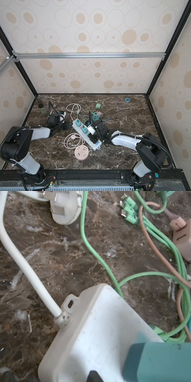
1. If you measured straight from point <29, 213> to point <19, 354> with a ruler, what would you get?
About 11.0 cm.
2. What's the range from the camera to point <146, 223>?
About 24.0 cm.
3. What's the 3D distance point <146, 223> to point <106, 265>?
About 9.9 cm.
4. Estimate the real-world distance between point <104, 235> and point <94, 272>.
About 4.8 cm.
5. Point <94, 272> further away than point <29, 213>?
Yes.
